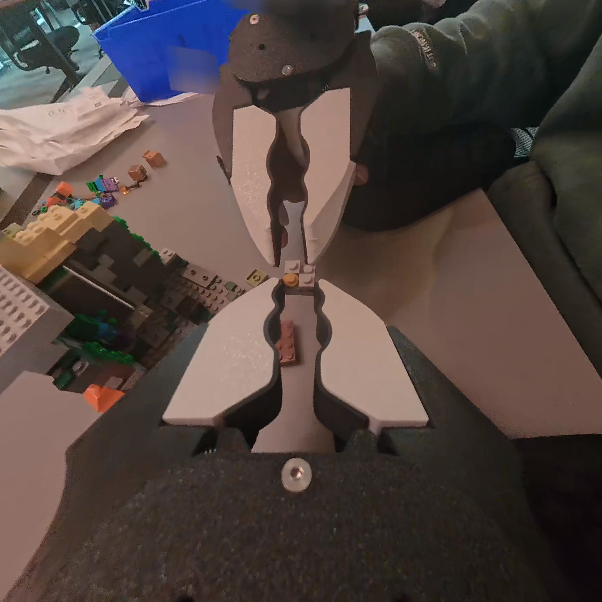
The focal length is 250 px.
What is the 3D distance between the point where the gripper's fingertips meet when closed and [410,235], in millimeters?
136

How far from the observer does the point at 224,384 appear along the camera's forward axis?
71 millimetres

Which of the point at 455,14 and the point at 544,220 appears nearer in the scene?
the point at 544,220

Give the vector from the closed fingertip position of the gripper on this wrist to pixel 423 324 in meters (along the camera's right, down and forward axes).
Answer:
(0.090, 0.027, 0.040)

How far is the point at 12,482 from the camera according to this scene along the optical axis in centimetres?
18.3

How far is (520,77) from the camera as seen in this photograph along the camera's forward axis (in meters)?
0.222

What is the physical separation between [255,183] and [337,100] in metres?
0.061

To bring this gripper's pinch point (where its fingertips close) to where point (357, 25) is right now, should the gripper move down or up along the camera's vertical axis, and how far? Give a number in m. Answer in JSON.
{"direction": "up", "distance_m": 0.147}

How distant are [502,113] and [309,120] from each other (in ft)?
0.768

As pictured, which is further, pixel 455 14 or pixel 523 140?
pixel 455 14

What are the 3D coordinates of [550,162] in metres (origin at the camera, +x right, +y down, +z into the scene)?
(0.179, -0.099, 0.181)

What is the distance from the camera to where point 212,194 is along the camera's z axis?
308 millimetres

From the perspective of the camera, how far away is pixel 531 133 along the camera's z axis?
262 millimetres

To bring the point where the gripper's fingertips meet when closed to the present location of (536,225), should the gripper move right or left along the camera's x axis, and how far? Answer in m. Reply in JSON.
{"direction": "right", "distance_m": 0.173}

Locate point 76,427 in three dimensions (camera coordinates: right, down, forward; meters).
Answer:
(-0.174, 0.097, 0.195)

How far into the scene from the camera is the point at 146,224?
303 millimetres

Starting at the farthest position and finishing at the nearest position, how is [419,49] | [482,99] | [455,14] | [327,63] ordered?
[455,14]
[482,99]
[419,49]
[327,63]

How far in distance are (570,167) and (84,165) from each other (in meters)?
0.596

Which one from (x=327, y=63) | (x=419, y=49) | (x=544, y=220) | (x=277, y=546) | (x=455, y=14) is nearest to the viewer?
(x=277, y=546)

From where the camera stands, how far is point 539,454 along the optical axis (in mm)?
125

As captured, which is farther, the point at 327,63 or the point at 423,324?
the point at 423,324

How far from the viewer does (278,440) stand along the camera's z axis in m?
0.164

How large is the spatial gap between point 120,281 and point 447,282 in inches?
10.41

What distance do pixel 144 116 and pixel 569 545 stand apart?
65.6cm

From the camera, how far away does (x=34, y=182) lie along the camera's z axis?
1.359 ft

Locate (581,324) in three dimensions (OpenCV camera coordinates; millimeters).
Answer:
(174, 15, 157)

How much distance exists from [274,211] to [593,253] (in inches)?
7.13
